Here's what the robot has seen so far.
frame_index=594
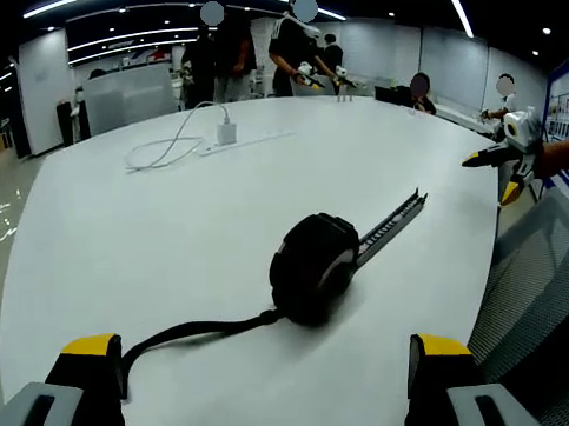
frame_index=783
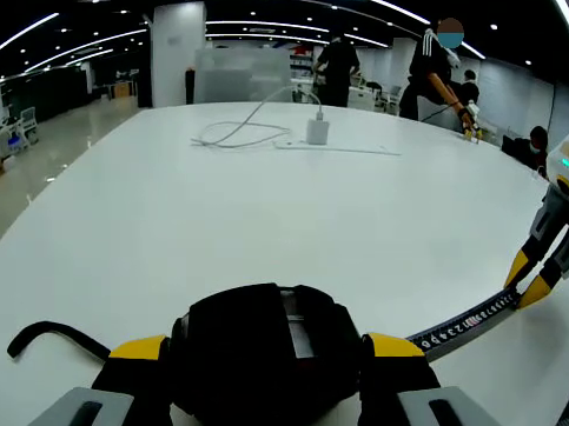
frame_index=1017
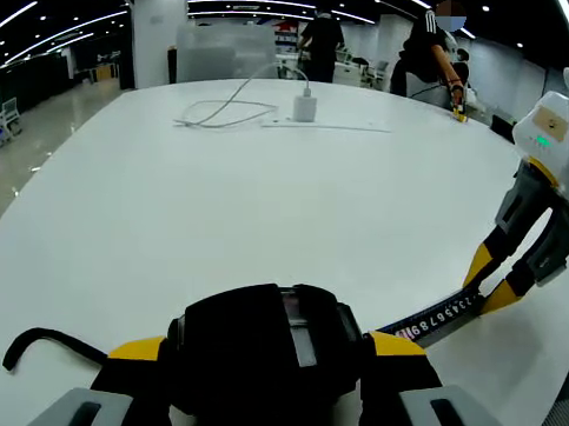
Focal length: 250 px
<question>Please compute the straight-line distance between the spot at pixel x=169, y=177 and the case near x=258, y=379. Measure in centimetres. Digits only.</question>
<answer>27.2</answer>
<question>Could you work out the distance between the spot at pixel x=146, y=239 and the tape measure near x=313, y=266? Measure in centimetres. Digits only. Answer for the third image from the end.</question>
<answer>23.0</answer>
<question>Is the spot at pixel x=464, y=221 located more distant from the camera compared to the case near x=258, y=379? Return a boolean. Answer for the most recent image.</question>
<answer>True</answer>
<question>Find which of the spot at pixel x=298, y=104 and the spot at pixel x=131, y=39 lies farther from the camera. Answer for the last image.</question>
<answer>spot at pixel x=131, y=39</answer>
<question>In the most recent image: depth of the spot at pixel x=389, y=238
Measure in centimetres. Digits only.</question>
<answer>23.4</answer>
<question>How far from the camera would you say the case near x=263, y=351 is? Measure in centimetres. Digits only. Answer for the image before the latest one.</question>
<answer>6.6</answer>
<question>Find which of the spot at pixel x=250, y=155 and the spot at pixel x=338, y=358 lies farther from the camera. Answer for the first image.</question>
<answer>spot at pixel x=250, y=155</answer>
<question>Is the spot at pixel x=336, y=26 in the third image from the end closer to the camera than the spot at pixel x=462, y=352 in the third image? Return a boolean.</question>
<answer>False</answer>
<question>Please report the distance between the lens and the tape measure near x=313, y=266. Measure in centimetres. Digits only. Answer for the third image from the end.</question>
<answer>17.4</answer>
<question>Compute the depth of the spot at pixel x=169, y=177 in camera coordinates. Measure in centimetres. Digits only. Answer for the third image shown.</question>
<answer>28.0</answer>
